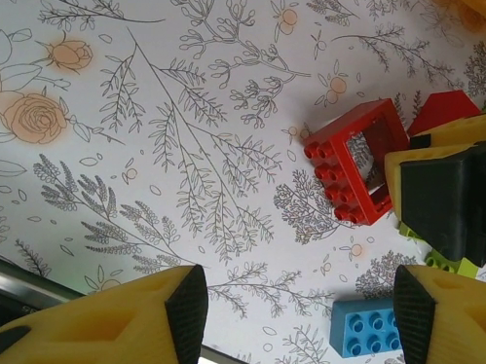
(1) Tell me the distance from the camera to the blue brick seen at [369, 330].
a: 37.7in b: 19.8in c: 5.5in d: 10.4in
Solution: d
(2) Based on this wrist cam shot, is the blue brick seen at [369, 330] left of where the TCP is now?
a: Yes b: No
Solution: b
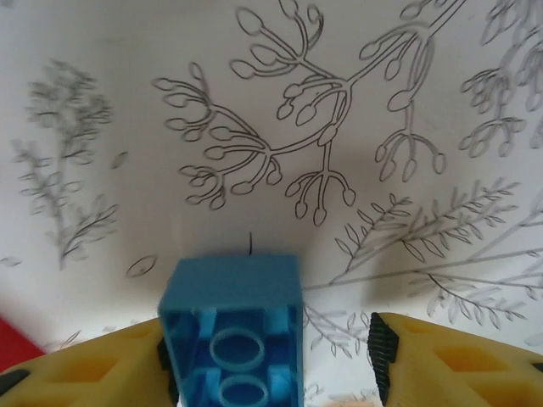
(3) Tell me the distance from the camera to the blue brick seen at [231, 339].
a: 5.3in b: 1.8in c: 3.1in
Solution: c
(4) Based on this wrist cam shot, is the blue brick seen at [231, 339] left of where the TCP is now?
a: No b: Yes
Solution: b
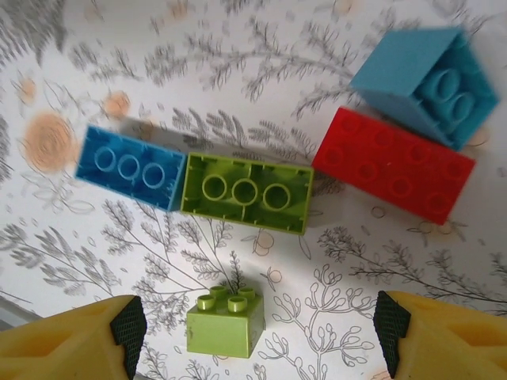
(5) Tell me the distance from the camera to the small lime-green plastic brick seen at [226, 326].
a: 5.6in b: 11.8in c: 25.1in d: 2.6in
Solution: a
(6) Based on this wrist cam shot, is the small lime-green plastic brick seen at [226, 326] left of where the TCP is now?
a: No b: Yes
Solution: b
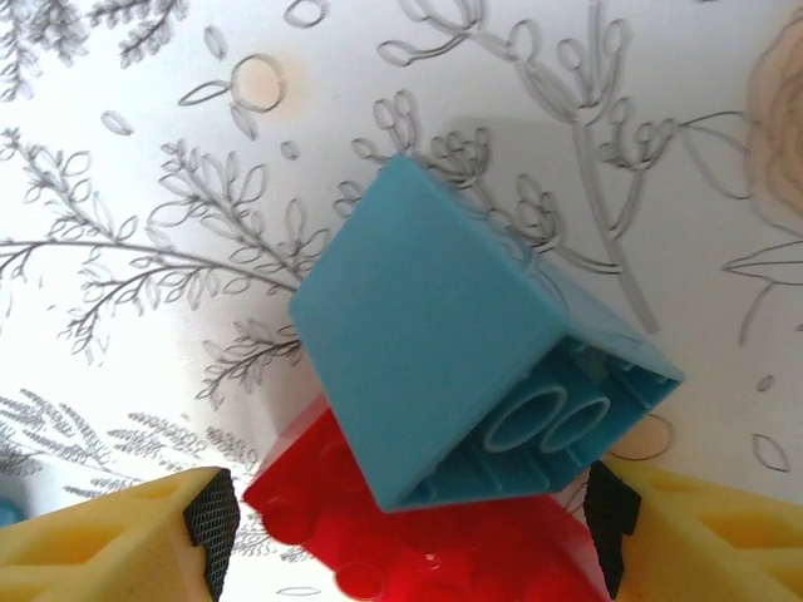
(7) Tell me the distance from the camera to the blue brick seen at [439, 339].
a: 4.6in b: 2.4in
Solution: b
